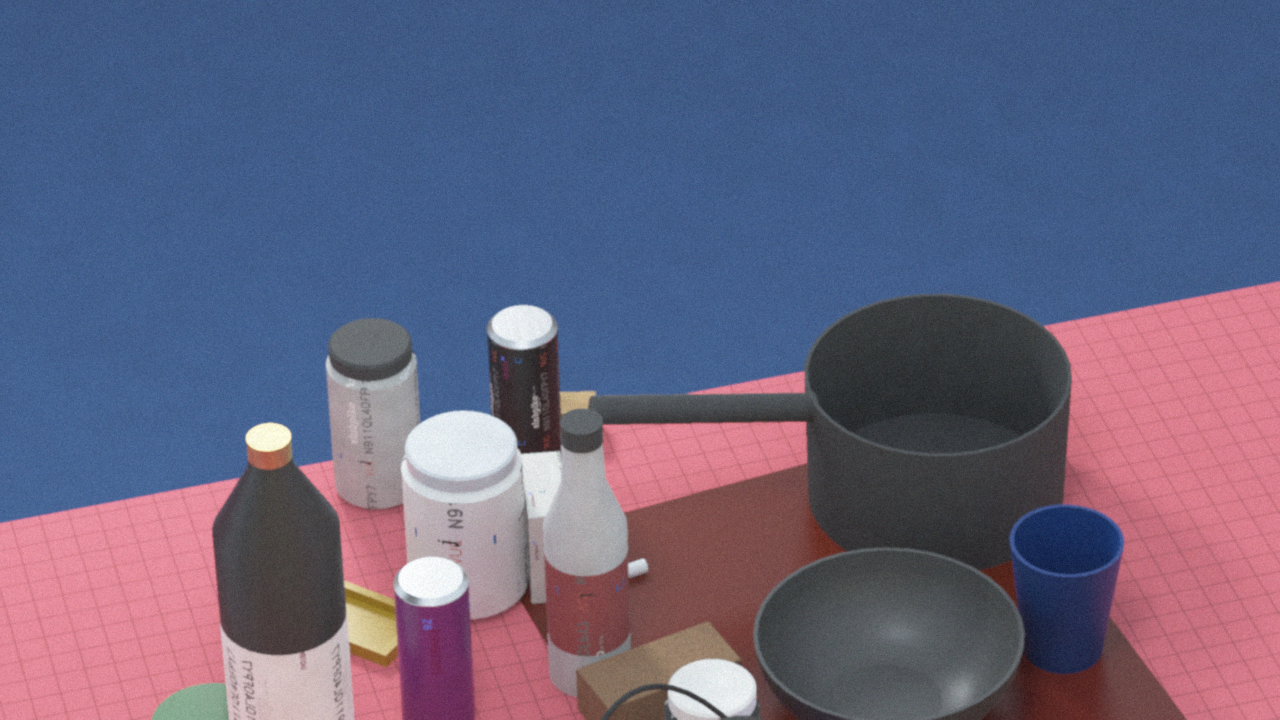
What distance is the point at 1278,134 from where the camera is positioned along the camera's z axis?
5.610 meters

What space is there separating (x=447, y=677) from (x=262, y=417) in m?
1.687

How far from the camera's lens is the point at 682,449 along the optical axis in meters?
3.883

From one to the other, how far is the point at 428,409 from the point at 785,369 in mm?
377

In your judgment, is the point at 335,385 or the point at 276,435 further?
the point at 335,385

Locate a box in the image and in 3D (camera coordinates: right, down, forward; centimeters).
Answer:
(646, 670), at (0.5, 22.3, 361.4)

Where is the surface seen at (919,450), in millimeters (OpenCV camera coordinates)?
(214, 69, 3867)

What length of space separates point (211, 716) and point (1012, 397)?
0.676 m

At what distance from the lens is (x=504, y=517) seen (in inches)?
144.59

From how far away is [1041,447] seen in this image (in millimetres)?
3720

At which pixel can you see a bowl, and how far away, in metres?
[888, 638], 3.680 metres

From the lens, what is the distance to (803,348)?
5314mm

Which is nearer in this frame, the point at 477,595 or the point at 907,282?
the point at 477,595

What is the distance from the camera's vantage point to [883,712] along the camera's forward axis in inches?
142.74

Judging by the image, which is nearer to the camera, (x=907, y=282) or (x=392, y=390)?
(x=392, y=390)

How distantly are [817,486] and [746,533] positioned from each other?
0.066 m

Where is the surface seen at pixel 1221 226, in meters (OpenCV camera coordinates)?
(0.632, -0.145, 5.473)

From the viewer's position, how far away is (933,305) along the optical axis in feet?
12.610

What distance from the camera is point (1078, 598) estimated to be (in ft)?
11.831
